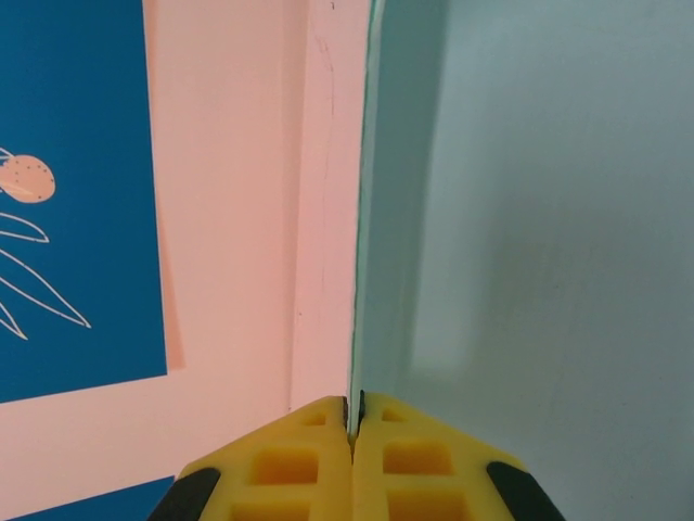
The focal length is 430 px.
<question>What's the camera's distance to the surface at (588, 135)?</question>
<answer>Looks like 5.5 inches.</answer>
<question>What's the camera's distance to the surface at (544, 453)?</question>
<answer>Looks like 6.5 inches.</answer>
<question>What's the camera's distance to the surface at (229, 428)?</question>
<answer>Looks like 18.4 inches.</answer>
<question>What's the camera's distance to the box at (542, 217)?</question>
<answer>Looks like 6.3 inches.</answer>
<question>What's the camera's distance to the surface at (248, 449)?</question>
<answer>Looks like 2.7 inches.</answer>
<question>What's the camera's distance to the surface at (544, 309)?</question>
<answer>Looks like 6.3 inches.</answer>
